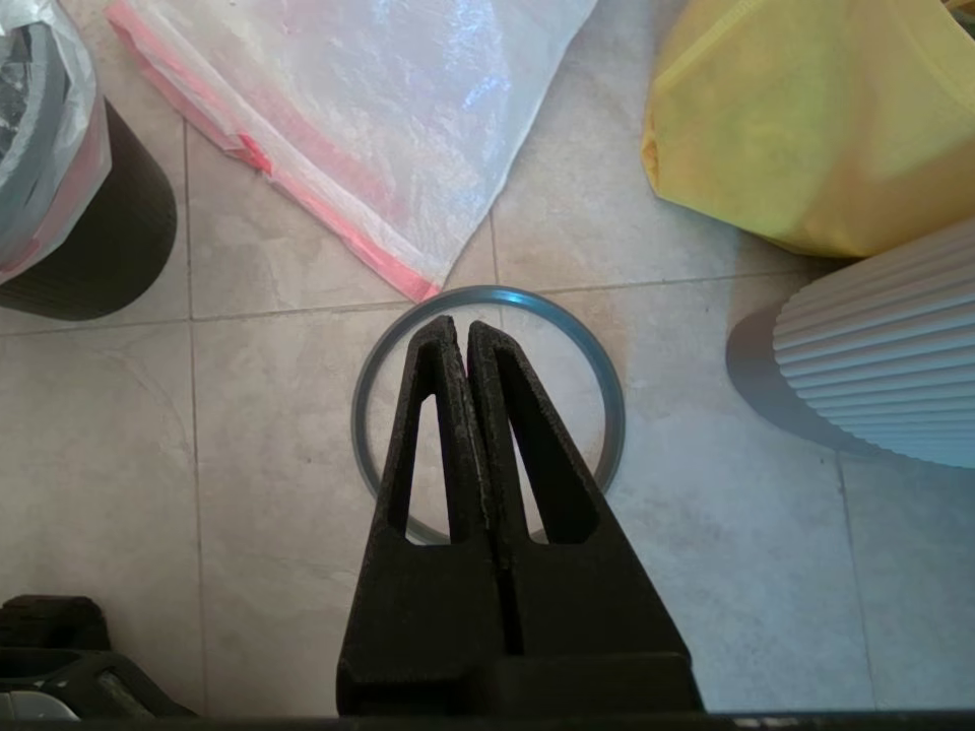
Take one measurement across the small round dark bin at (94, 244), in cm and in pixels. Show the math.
Real size ≈ 17.4 cm
Opposite edges: (44, 316), (153, 160)
Apparent size = √((153 - 44)² + (316 - 160)²) = 190 px
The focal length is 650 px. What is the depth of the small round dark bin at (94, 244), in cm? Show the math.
Depth = focal length × real size / apparent size = 650 × 17.4 / 190 = 59.5 cm
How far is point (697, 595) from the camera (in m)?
0.598
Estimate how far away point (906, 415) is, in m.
0.438
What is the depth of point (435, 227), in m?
0.626
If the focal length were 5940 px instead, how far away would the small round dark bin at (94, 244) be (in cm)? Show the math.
Depth = focal length × real size / apparent size = 5940 × 17.4 / 190 = 544.0 cm
